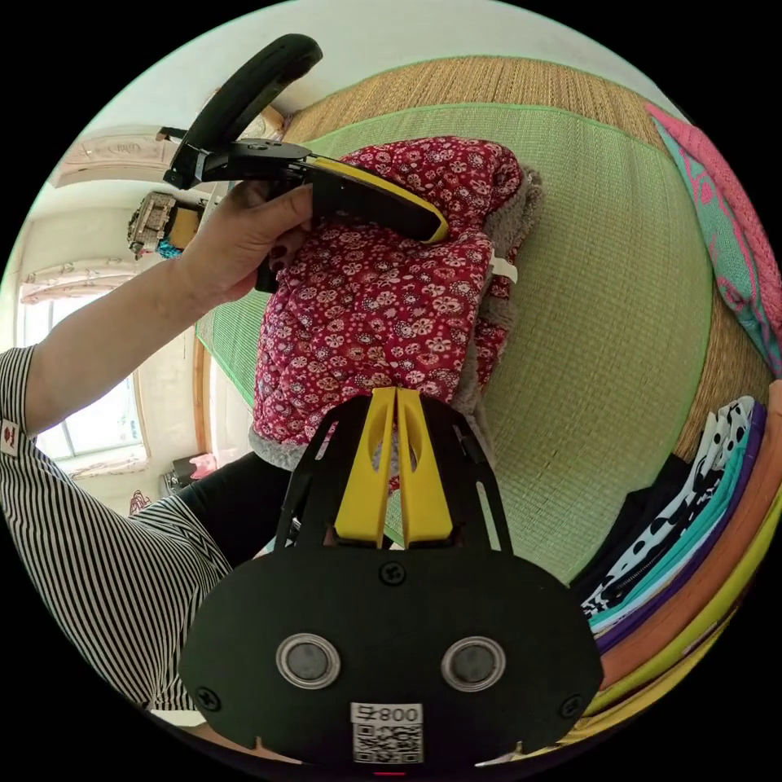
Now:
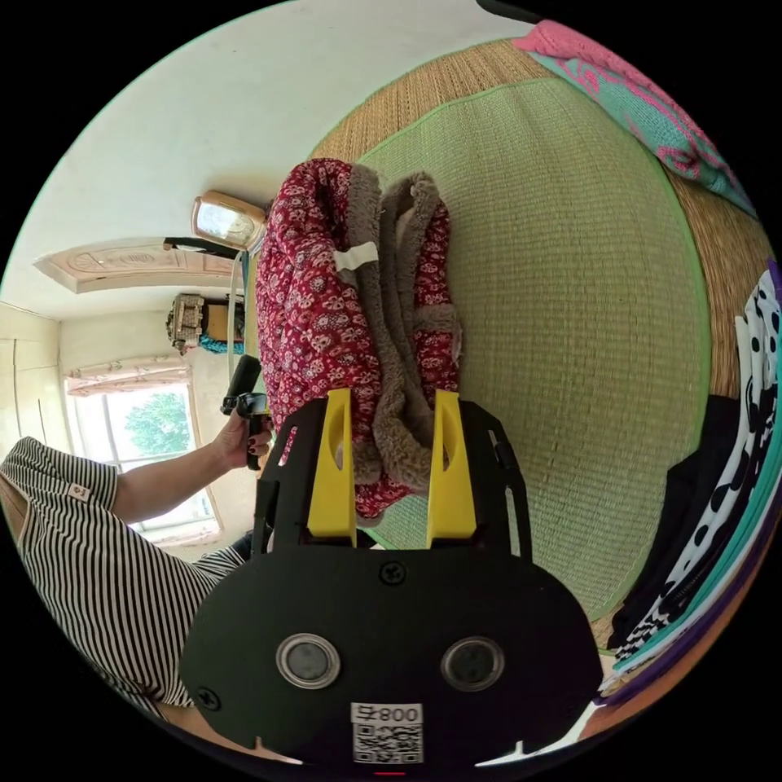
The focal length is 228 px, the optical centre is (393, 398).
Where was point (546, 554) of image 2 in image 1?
[519, 536]
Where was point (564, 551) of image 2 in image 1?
[535, 535]
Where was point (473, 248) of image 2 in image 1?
[543, 258]
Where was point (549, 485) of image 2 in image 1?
[540, 482]
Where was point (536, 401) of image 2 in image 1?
[552, 412]
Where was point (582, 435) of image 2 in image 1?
[578, 450]
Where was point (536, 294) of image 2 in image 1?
[583, 326]
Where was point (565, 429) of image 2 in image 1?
[567, 442]
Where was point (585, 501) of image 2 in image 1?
[563, 500]
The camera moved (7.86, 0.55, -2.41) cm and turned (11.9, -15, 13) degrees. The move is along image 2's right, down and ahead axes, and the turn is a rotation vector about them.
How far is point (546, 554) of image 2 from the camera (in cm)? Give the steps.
In image 1: (519, 536)
Lens distortion: too large to triangulate
Estimated depth ≈ 14.6 cm
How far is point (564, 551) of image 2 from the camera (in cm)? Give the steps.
In image 1: (535, 535)
Lens distortion: too large to triangulate
Estimated depth ≈ 13.6 cm
